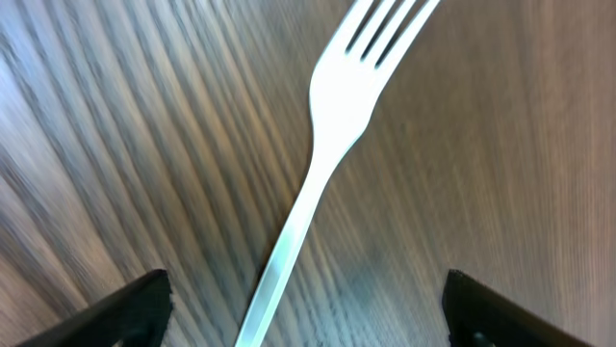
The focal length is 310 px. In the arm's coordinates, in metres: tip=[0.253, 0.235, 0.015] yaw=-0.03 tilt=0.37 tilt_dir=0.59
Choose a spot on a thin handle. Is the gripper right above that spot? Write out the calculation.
Thin handle: at (276, 274)
Spot straight below the gripper: (283, 242)
Error right in the picture ≈ -0.003 m
Error up in the picture ≈ -0.014 m
Picture right, in the arm's axes = (cos(yaw), sin(yaw)) = (cos(-0.03), sin(-0.03)) = (1.000, -0.030)
Picture up, in the arm's axes = (-sin(yaw), cos(yaw)) = (0.030, 1.000)
Move = error right × picture right + error up × picture up = -0.003 × (1.000, -0.030) + (-0.014) × (0.030, 1.000) = (-0.003, -0.014) m
Goal = tip + move = (0.253, 0.235) + (-0.003, -0.014) = (0.250, 0.221) m
Distance to move = √((-0.003)² + (-0.014)²) = 0.014 m
Lined up (within 0.02 m)? 0.014 < 0.02, so yes
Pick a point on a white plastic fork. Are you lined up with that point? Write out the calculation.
White plastic fork: at (349, 80)
Spot straight below the gripper: (283, 242)
Error right in the picture ≈ 0.026 m
Error up in the picture ≈ 0.062 m
Picture right, in the arm's axes = (cos(yaw), sin(yaw)) = (cos(-0.03), sin(-0.03)) = (1.000, -0.030)
Picture up, in the arm's axes = (-sin(yaw), cos(yaw)) = (0.030, 1.000)
Move = error right × picture right + error up × picture up = 0.026 × (1.000, -0.030) + 0.062 × (0.030, 1.000) = (0.028, 0.061) m
Goal = tip + move = (0.253, 0.235) + (0.028, 0.061) = (0.281, 0.296) m
Distance to move = √(0.028² + 0.061²) = 0.067 m
Lined up (within 0.02 m)? 0.067 ≥ 0.02, so no
